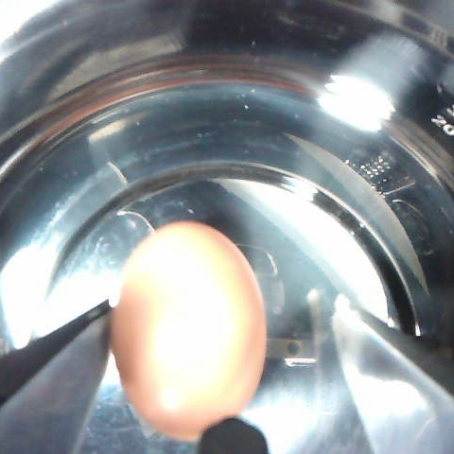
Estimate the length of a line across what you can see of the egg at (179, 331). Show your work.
Actual span ≈ 3.9 cm
Opposite edges: (112, 331), (266, 331)
Apparent span = 266 − 112 = 154 px
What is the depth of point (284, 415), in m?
0.16
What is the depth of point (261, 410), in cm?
16.3
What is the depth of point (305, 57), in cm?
11.3
